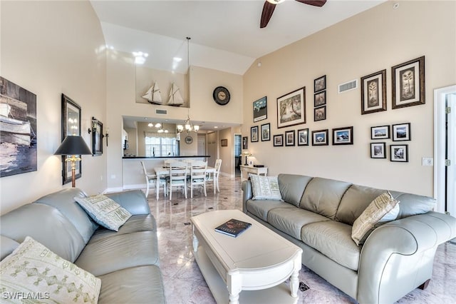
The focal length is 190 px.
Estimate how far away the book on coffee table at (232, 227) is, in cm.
180.6
